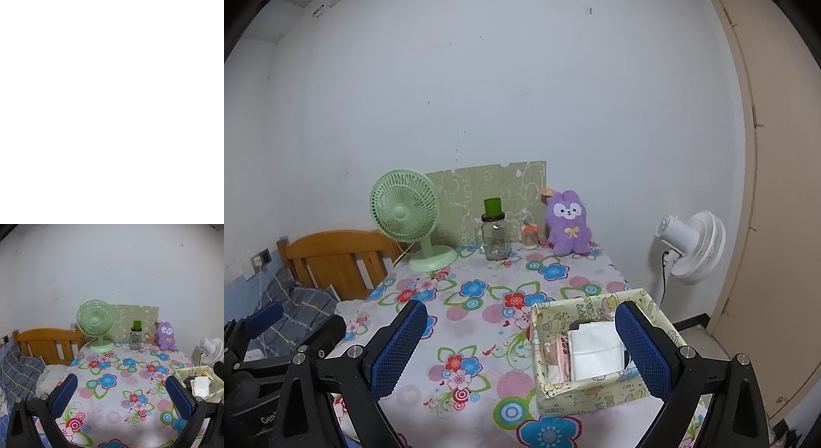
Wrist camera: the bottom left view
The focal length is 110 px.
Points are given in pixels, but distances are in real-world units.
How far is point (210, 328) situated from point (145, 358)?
827mm

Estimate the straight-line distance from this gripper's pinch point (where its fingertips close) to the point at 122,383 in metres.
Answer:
0.32

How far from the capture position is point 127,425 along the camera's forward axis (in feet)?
0.73

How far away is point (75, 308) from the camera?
30.33 inches

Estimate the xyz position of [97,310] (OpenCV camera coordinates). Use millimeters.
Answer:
(-77, -134, 543)

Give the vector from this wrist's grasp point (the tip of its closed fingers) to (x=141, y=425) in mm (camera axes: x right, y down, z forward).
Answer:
(68, 214, 90)

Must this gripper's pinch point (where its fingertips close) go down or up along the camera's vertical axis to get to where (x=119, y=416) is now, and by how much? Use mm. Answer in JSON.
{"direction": "down", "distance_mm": 201}

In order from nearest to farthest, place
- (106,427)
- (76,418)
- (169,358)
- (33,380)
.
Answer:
1. (106,427)
2. (76,418)
3. (169,358)
4. (33,380)

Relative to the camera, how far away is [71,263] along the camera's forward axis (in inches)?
25.63

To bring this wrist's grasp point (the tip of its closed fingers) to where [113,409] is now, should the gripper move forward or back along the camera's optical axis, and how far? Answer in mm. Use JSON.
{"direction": "forward", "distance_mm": 158}

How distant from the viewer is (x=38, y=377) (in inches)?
26.54

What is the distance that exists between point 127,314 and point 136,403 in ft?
1.99

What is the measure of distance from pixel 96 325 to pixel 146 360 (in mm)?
340

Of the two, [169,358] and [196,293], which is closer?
[169,358]

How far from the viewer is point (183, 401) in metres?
0.06

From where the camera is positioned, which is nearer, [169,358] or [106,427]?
[106,427]

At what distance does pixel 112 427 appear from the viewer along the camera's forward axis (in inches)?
8.61

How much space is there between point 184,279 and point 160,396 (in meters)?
0.86

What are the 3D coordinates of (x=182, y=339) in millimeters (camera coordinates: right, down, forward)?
(613, 19, 783)

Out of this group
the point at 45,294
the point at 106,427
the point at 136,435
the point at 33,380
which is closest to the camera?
the point at 136,435

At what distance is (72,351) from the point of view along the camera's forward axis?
0.87 m

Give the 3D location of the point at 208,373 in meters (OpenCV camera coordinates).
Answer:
(0.399, 0.147, 0.284)

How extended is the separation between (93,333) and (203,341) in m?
0.85

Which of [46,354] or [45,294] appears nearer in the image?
[45,294]

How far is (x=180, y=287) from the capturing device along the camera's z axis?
0.65 metres

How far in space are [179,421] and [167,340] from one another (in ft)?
1.80

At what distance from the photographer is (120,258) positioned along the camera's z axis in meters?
0.62
